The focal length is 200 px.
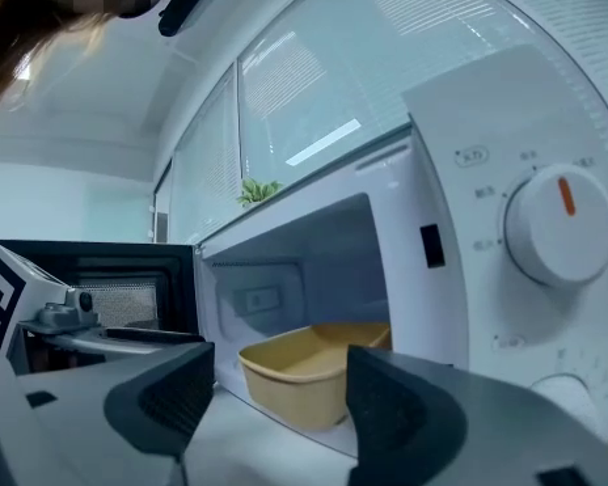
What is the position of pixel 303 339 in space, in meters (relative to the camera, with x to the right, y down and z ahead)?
(0.001, 0.126, 0.241)

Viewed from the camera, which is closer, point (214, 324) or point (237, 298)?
point (214, 324)

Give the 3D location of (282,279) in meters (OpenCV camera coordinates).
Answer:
(-0.049, 0.086, 0.454)

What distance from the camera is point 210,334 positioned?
0.28m

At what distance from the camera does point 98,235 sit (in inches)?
58.90

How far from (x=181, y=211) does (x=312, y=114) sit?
3.799ft

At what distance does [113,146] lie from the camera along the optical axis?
1755 millimetres

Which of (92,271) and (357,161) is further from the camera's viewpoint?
(92,271)

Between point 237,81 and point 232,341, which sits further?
point 237,81

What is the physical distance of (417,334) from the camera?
106 mm

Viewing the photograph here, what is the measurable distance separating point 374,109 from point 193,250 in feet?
1.71

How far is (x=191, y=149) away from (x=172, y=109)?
4.753 ft

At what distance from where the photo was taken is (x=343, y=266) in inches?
16.99

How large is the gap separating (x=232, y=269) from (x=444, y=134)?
13.50 inches

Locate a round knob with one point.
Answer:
[560,225]

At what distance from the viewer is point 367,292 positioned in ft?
1.32

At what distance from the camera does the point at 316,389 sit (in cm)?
11.9

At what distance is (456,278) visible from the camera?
0.09 meters
